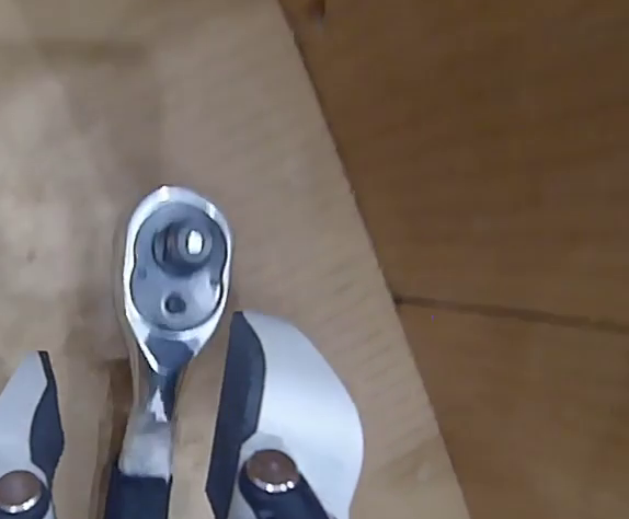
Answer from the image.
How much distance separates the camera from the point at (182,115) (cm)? 16.3 cm
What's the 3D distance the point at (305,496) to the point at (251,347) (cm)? 3.6 cm
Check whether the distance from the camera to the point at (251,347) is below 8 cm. No
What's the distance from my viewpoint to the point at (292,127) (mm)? 177 mm
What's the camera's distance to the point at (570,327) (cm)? 13.5 cm
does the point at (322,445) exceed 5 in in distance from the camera No
